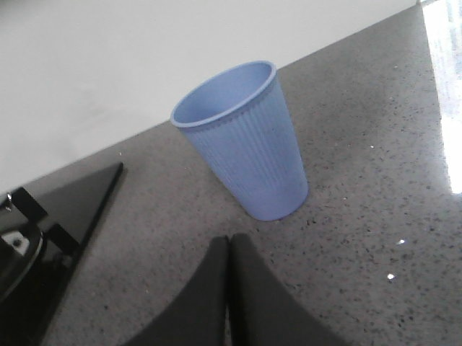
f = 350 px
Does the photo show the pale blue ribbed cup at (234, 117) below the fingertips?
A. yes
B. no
B. no
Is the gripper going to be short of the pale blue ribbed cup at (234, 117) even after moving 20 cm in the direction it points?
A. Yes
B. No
B. No
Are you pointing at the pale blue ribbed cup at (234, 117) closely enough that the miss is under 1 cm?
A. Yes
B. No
B. No
